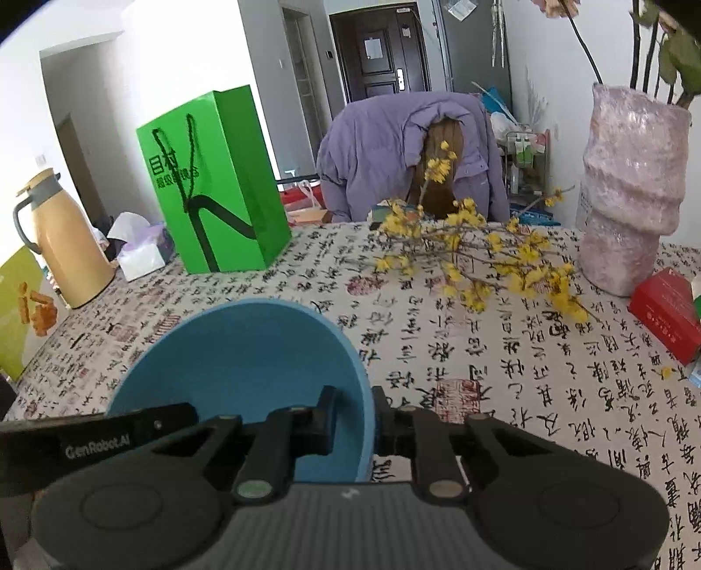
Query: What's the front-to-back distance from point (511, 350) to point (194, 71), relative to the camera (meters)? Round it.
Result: ~1.8m
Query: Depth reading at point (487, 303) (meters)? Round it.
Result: ~0.3m
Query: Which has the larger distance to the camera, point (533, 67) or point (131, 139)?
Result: point (131, 139)
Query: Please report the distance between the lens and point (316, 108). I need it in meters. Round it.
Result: ~3.4m
